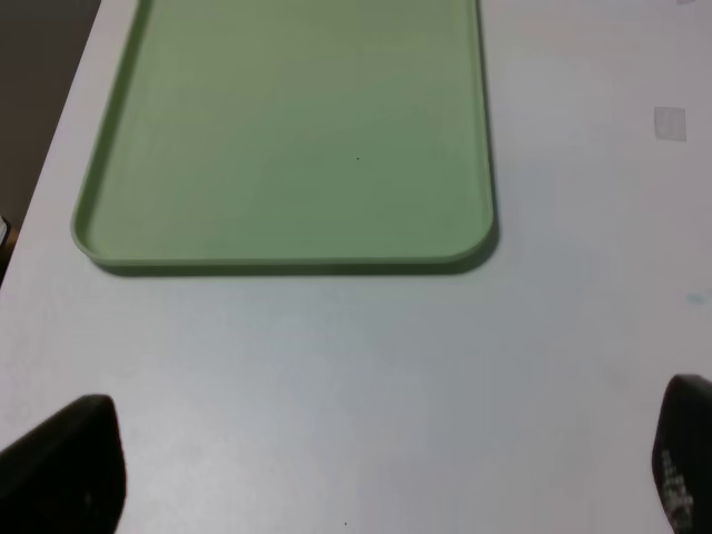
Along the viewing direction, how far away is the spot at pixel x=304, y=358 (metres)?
0.388 m
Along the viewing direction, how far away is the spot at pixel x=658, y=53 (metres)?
0.496 m
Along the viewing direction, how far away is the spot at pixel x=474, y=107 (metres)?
0.477 m
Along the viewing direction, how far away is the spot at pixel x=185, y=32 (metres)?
0.541 m
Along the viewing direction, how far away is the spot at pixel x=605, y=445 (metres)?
0.351 m
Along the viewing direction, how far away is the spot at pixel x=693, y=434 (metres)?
0.094 m
